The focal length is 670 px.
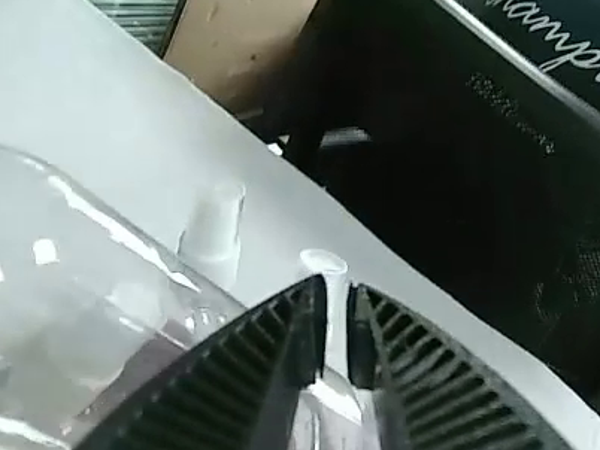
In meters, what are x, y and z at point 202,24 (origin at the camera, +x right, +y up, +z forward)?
(-0.179, 0.370, 1.247)

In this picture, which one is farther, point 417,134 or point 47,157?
point 417,134

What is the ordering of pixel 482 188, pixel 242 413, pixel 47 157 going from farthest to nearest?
pixel 482 188 → pixel 47 157 → pixel 242 413

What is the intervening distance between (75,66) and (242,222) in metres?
0.190

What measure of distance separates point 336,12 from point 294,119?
142 millimetres

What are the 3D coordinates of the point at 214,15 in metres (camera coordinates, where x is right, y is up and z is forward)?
(-0.158, 0.388, 1.252)

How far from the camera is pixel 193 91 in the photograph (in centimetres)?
59.5

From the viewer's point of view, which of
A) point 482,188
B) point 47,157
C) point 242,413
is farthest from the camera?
point 482,188

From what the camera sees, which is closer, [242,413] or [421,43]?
[242,413]

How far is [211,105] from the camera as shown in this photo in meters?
0.595

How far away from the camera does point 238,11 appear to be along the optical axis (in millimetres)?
1311

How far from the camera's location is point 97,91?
0.529 meters

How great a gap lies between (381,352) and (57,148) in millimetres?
391

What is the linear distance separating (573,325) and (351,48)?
33.0 cm

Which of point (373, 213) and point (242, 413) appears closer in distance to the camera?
point (242, 413)

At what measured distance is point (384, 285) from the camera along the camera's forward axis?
504mm

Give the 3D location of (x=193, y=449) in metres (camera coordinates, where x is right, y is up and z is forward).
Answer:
(-0.014, -0.029, 0.092)

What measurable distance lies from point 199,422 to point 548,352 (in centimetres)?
60.9

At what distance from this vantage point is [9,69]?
499 millimetres

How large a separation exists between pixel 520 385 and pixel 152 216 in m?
0.285

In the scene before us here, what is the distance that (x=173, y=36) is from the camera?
3.939 ft

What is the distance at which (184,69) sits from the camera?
1.292 m

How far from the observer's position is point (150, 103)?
551 millimetres
